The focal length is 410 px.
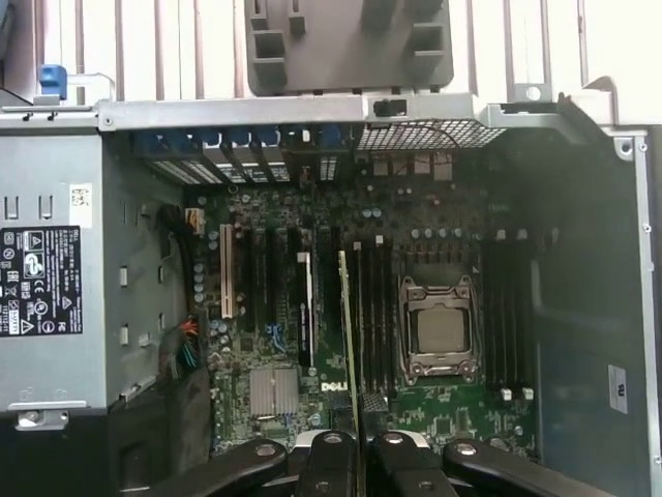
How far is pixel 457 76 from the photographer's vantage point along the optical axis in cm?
41.6

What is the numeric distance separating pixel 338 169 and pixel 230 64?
17.6cm

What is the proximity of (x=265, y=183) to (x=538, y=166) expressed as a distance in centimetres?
24.0

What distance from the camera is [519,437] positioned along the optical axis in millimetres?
390

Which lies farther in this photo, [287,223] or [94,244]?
[287,223]

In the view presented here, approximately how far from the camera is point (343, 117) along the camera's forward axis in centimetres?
24.2

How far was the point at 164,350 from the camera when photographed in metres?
0.318

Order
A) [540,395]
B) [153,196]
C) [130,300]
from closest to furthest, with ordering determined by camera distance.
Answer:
1. [130,300]
2. [153,196]
3. [540,395]

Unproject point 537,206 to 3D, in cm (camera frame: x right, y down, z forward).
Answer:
(19.2, -4.4, 37.7)

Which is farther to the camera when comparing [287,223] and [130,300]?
[287,223]

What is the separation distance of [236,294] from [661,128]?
341 mm

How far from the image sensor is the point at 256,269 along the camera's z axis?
1.270 feet

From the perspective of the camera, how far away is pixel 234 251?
0.384 metres

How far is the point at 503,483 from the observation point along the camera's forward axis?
0.096 metres

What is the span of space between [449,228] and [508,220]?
0.190 feet

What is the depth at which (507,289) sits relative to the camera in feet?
1.290

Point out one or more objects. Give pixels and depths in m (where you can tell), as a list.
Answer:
- ram (349, 331)
- CPU socket (438, 329): 0.385 m

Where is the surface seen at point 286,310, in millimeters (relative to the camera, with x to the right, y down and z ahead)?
(-41, 52, 386)
